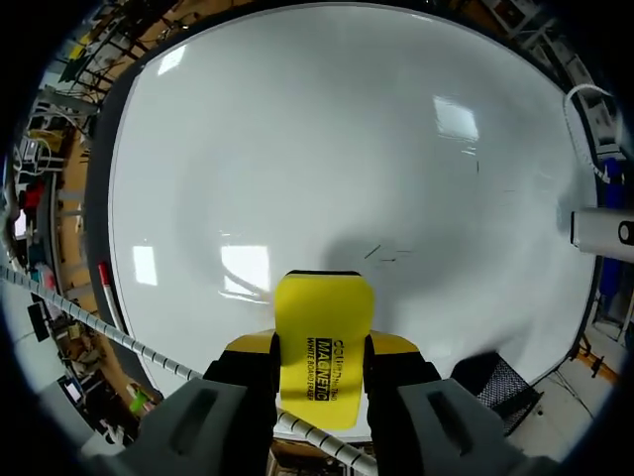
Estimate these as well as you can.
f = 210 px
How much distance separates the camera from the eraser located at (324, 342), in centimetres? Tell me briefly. The z-distance from the camera to the eraser located at (324, 342) is 9.1 centimetres.
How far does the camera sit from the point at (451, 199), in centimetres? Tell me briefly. Seen from the camera, the point at (451, 199) lies at a depth of 14.9 centimetres.
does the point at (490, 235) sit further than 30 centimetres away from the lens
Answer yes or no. no
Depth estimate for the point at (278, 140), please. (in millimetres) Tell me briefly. The point at (278, 140) is at a depth of 155 millimetres.
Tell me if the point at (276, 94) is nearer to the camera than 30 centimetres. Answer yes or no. yes
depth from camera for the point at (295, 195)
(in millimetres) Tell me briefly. In camera coordinates, the point at (295, 195) has a depth of 159 millimetres.
